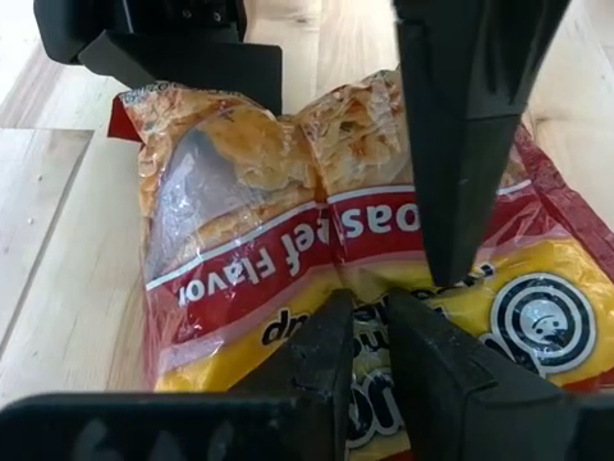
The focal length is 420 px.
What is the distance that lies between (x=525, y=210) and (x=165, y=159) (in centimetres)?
8.7

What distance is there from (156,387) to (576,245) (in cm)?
10.1

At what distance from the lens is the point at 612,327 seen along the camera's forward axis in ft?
0.28

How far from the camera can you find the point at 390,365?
0.310 feet

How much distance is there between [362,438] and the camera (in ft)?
0.29

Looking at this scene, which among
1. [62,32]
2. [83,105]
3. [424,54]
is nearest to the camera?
[424,54]

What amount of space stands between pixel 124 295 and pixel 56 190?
53 mm

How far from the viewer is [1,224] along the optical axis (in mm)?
148

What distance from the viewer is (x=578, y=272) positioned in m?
0.09

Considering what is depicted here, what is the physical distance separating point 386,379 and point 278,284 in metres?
0.03

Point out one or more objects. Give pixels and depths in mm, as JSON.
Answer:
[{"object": "red packet", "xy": [342, 243], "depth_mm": 99}]

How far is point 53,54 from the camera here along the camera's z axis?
134mm

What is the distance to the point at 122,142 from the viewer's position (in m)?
0.17

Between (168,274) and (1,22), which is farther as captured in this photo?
(1,22)

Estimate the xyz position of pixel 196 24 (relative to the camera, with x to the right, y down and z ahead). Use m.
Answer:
(-0.034, -0.063, 0.130)

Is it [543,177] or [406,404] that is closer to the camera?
[406,404]

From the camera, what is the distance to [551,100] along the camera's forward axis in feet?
0.55

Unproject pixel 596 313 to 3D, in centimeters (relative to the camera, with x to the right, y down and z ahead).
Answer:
(6.4, 1.8, 8.8)
